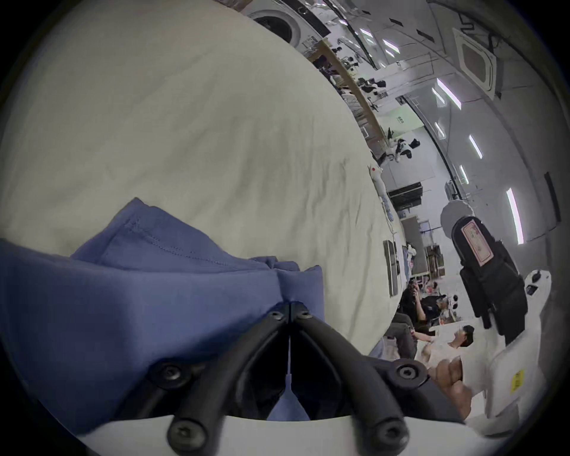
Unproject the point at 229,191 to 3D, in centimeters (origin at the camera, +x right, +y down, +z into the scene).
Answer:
(-4.0, -2.7, 11.5)

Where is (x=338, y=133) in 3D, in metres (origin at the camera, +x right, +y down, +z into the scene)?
(0.137, -0.244, 0.377)

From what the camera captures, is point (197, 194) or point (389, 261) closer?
point (197, 194)

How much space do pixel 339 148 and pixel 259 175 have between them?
10.66 inches

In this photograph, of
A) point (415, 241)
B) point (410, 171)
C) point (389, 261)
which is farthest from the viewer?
point (410, 171)

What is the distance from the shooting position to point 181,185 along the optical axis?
0.292ft

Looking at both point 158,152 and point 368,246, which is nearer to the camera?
point 158,152

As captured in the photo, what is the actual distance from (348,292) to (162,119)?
0.27m

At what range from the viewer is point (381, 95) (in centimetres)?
426.2

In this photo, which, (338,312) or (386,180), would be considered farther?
(386,180)

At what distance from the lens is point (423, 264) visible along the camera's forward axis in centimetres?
249.1

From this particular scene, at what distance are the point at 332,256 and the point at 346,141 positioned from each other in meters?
0.36

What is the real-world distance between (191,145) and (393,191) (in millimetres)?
6088

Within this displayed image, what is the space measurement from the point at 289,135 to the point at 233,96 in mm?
86

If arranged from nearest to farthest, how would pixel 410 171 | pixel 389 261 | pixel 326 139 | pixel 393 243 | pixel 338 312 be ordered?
pixel 338 312
pixel 326 139
pixel 389 261
pixel 393 243
pixel 410 171

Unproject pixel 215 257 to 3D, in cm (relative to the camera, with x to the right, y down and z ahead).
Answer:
(-4.1, 1.7, 9.2)

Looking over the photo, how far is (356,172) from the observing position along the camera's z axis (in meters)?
0.38

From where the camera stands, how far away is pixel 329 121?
1.165 ft

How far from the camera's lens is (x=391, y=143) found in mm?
3183

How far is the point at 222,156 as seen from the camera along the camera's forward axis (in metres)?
0.12

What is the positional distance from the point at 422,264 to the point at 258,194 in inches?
142.35

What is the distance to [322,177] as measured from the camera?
0.23 metres

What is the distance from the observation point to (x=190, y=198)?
3.63 inches
